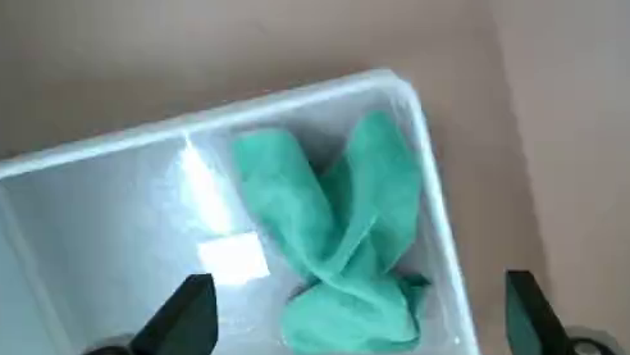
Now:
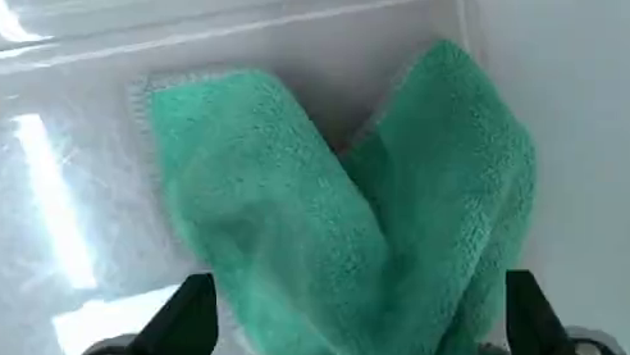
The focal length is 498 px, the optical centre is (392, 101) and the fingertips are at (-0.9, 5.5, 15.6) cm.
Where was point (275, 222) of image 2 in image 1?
[283, 206]
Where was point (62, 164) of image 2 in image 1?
[210, 172]
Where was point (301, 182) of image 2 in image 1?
[298, 189]
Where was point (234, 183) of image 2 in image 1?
[268, 185]
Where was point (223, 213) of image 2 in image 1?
[264, 200]
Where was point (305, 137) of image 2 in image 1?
[300, 168]
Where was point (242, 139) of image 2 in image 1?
[272, 163]
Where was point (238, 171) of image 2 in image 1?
[270, 179]
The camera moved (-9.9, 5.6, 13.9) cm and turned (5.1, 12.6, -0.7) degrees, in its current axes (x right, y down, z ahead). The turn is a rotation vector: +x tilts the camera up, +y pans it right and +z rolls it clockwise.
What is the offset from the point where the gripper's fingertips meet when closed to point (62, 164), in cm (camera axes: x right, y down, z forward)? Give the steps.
Same point in image 1: (210, 172)
Lens distortion: small
Without the rotation = (210, 172) rotated by (-5.1, -12.6, 0.7) degrees = (66, 226)
Parallax in y = 226 − 164 = 62 px
Pixels from centre = 226 − 101 = 125 px
Depth = (focal length × move down − pixels from centre × move ahead) / parallax = (498 × 5.6 − 125 × 13.9) / 62 = (2788.8 − 1737.5) / 62 = 1051.3 / 62 = 17.0 cm
Right of the camera ≈ -11.5 cm
Down from the camera ≈ 2.2 cm
From the fingertips = (right, down, depth) − fingertips = (-11.5, 2.2, 17.0) − (-0.9, 5.5, 15.6) = (-10.6, -3.3, 1.4) cm
Would the fingertips close on that exact spot? no
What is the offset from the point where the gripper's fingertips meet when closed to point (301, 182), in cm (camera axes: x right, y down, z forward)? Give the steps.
Same point in image 1: (298, 189)
Lens distortion: small
Without the rotation = (298, 189) rotated by (-5.1, -12.6, 0.7) degrees = (173, 242)
Parallax in x = 173 − 301 = -128 px
Pixels from centre = 173 − 392 = -219 px
Depth = (focal length × move right − pixels from centre × move ahead) / parallax = (498 × (-9.9) − (-219) × 13.9) / (-128) = (-4930.2 − (-3044.1)) / (-128) = -1886.1 / (-128) = 14.7 cm
Right of the camera = (x − centre x) × depth / focal length = (301 − 392) × 14.7 / 498 = -2.7 cm
Down from the camera = (y − centre y) × depth / focal length = (182 − 101) × 14.7 / 498 = 2.4 cm
From the fingertips = (right, down, depth) − fingertips = (-2.7, 2.4, 14.7) − (-0.9, 5.5, 15.6) = (-1.8, -3.1, -0.9) cm
Would the fingertips close on that exact spot? no
